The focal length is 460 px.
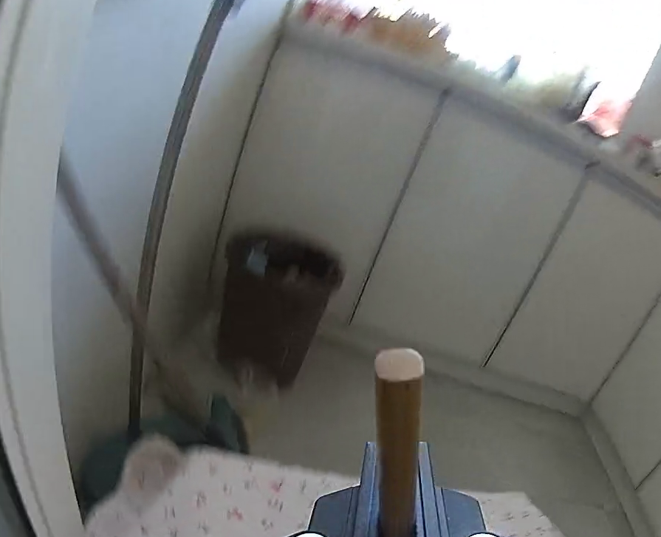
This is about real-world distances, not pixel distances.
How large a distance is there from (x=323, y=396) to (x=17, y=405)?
882 millimetres

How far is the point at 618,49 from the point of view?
53.09 inches

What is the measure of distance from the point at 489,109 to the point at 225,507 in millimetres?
967

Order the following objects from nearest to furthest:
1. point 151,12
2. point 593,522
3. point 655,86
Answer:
point 151,12 → point 593,522 → point 655,86

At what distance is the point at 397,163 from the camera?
106.2 centimetres

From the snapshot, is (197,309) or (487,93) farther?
(197,309)

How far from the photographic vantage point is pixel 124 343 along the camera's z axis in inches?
27.29

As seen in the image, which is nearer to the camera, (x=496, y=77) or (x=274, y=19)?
(x=274, y=19)

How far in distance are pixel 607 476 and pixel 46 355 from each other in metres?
1.38

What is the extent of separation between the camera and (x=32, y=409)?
0.845ft

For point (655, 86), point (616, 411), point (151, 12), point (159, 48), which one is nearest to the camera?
point (151, 12)

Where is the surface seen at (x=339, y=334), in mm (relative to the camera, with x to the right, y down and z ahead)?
(24, 182, 1260)

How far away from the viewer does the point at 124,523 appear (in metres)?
0.40

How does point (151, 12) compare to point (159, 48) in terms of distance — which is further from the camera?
point (159, 48)

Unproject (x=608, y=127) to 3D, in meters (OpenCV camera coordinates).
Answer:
(1.011, -0.582, 1.443)

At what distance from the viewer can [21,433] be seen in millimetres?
244

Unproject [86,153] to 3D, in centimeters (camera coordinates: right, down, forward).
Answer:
(-26.4, -13.2, 43.1)

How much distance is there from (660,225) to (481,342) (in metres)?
0.62

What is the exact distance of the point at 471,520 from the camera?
0.08 m

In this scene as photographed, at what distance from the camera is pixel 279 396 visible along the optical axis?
1022 millimetres

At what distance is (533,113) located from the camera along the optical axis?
972 millimetres

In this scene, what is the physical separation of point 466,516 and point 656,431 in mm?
1201

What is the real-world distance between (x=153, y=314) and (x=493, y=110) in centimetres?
85.8
